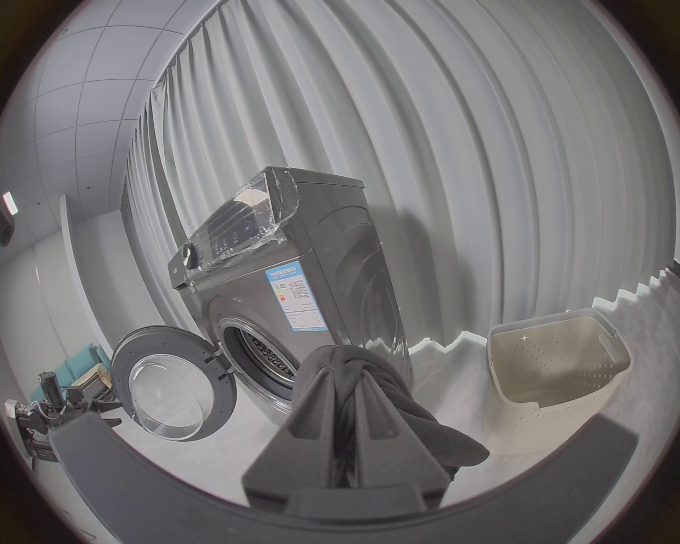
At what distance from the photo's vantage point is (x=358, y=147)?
65.2 cm

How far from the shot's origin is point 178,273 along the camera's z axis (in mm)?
426

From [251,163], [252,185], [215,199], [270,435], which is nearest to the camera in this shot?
[252,185]

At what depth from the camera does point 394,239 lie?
0.759 m

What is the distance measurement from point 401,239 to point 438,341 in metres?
0.557

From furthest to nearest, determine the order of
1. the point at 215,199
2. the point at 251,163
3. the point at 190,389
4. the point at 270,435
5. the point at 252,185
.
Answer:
the point at 215,199 → the point at 251,163 → the point at 270,435 → the point at 190,389 → the point at 252,185

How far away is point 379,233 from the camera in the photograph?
2.400 feet

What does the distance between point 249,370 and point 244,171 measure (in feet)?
3.187

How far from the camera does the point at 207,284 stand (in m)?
0.366

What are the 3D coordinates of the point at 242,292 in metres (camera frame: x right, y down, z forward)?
(-0.180, 0.038, 0.313)

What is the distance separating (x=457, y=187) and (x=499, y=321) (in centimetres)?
63.0

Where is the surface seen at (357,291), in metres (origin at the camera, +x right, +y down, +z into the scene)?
(0.034, 0.038, 0.352)

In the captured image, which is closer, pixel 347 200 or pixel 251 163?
pixel 347 200

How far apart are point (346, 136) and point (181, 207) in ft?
4.547

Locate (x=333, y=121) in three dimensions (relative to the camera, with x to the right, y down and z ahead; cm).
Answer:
(-2.5, -59.8, 60.6)

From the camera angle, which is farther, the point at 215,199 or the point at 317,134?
the point at 215,199

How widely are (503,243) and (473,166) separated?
336 millimetres

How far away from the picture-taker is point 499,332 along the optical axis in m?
0.404

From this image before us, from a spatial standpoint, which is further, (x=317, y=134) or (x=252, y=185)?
(x=317, y=134)

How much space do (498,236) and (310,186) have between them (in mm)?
722

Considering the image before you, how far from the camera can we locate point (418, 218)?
658 millimetres

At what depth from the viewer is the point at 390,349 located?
1.557 feet

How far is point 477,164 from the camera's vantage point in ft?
1.600
